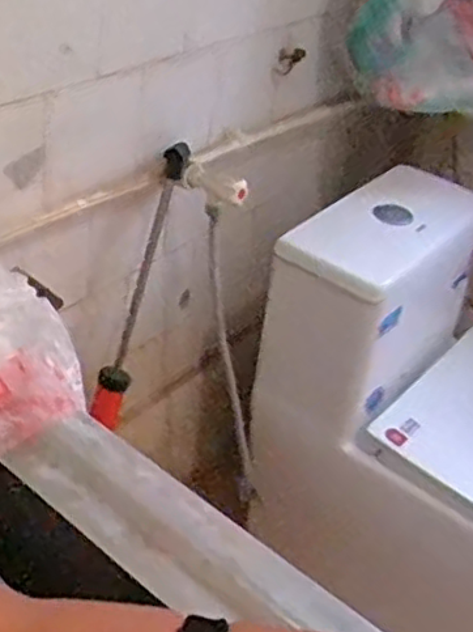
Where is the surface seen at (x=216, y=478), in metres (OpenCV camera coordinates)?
(-0.037, 0.279, 1.354)

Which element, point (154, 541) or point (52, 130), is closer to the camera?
point (154, 541)

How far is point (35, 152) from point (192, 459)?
0.683m

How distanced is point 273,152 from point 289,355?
45.0 cm

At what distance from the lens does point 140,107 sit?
0.902 metres

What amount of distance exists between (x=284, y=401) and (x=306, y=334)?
0.113 metres

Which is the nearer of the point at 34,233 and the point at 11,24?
the point at 11,24

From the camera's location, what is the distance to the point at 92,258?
3.174 feet

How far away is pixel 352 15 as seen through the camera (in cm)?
104.2

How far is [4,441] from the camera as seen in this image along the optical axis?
54.9 cm

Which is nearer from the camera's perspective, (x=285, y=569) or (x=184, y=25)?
(x=285, y=569)

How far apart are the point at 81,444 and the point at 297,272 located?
1.703ft

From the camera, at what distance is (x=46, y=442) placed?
0.554m

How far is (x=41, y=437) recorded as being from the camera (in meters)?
0.555

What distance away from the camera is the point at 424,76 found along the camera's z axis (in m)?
1.039

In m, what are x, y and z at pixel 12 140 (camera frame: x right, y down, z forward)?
(-0.232, -0.182, 0.774)

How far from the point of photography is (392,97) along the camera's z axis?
1.117 meters

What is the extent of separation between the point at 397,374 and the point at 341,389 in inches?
3.39

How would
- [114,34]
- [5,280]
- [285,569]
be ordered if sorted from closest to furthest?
[285,569], [5,280], [114,34]

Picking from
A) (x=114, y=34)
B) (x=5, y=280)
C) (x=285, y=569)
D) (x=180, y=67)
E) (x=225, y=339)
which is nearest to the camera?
(x=285, y=569)

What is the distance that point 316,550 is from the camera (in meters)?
1.252

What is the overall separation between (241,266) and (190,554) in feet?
1.850

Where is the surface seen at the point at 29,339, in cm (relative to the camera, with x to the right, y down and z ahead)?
(-16.8, 1.9, 61.6)
